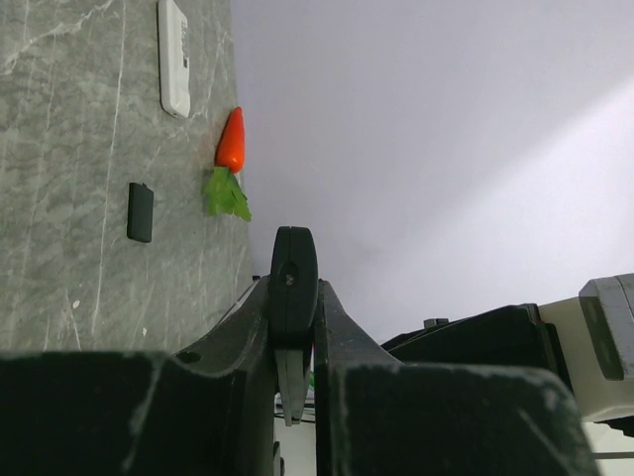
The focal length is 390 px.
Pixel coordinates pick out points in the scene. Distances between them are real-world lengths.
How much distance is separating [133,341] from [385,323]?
592 mm

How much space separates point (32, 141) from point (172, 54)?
23.8 cm

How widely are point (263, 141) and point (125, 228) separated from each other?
477 mm

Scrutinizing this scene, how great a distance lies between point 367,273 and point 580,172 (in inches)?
18.49

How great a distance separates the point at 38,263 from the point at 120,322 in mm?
111

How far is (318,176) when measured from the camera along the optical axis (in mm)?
809

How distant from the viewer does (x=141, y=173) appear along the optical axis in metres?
0.407

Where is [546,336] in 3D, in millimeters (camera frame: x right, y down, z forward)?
(120, 50, 199)

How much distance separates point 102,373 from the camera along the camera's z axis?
0.033m

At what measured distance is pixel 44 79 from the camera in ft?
0.919

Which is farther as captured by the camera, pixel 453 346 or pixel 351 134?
pixel 351 134

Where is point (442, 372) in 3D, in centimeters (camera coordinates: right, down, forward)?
(1.1, 1.2, 3.4)

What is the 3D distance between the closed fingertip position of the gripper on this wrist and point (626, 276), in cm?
13.5

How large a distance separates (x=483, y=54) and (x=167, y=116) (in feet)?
1.996

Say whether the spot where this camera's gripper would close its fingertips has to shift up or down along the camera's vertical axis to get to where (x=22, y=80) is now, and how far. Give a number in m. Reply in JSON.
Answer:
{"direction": "up", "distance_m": 0.127}

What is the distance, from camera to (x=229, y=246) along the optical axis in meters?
0.682

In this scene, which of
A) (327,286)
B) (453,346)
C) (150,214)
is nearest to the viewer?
(327,286)

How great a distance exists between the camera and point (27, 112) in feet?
0.867

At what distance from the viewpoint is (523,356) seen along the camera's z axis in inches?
7.76

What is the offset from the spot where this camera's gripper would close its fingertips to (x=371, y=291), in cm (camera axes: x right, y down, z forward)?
(12.8, 9.2, 69.8)

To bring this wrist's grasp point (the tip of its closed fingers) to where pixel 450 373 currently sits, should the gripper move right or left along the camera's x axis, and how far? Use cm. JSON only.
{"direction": "right", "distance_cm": 1.8}

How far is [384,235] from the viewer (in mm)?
821

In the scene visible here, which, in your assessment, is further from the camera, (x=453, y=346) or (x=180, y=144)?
(x=180, y=144)

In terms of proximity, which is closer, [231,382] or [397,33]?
[231,382]

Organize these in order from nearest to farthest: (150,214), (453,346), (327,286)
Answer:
(327,286)
(453,346)
(150,214)

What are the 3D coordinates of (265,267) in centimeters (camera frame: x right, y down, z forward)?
(-11.0, 5.9, 85.6)

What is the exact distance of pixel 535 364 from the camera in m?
0.194
